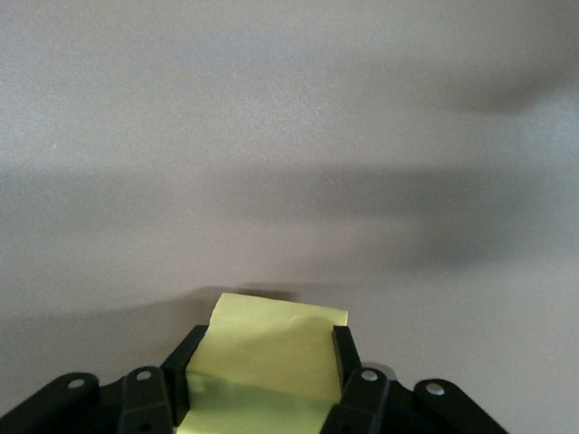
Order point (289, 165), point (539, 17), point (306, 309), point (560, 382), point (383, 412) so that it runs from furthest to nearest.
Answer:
point (560, 382)
point (539, 17)
point (289, 165)
point (306, 309)
point (383, 412)

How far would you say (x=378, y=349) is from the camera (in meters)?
0.23

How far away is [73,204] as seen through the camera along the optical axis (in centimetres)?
16.6

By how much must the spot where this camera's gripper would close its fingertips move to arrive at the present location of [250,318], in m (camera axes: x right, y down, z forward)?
(-0.008, -0.020, -0.014)

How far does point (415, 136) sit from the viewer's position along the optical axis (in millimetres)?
211

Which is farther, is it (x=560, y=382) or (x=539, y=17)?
(x=560, y=382)

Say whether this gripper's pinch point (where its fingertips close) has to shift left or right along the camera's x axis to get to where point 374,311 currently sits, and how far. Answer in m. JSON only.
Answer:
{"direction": "right", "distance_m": 0.063}

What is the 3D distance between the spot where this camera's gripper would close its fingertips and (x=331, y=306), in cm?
6.3

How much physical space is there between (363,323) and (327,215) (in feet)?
0.25

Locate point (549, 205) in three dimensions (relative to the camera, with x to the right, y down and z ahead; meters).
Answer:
(0.187, -0.011, 0.253)

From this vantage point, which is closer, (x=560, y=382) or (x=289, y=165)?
(x=289, y=165)

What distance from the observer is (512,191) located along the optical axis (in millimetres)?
241

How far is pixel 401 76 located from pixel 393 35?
0.02 meters

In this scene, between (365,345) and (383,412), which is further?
(365,345)

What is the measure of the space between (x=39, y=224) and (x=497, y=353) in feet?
1.02

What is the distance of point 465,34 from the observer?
8.21 inches

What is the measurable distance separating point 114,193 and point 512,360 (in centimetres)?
30.4

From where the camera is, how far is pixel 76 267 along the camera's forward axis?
17.1 cm

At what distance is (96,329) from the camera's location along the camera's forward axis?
0.588 ft

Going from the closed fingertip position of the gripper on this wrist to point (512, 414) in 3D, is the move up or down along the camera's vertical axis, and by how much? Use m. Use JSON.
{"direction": "down", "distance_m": 0.096}

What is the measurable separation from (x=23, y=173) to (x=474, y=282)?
0.898 feet

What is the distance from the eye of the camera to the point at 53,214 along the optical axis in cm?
16.4

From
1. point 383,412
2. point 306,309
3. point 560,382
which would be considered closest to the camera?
point 383,412

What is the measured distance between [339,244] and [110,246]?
12.4cm

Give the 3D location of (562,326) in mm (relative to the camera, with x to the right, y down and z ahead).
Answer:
(218, 86, 281)

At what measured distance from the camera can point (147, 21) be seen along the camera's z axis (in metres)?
0.16

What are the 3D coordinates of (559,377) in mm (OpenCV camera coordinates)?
(224, 131, 291)
